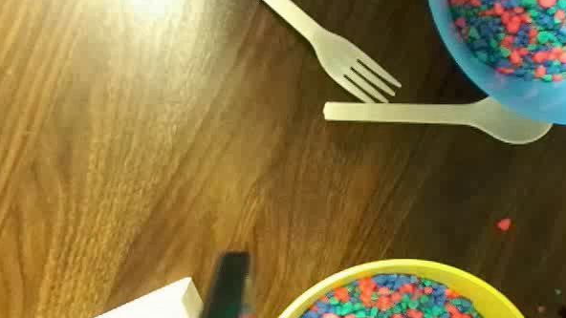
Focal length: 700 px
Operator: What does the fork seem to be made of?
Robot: It seems to be made of pale plastic.
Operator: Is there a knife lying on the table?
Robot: No, there isn't.
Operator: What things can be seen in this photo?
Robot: A fork, a spoon, a blue bowl and a yellow bowl of colourful bits, and a white object sit on a wooden-looking table.
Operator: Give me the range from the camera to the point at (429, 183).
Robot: 45.0 centimeters
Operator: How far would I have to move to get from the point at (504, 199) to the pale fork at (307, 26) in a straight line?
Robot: 16.9 centimeters
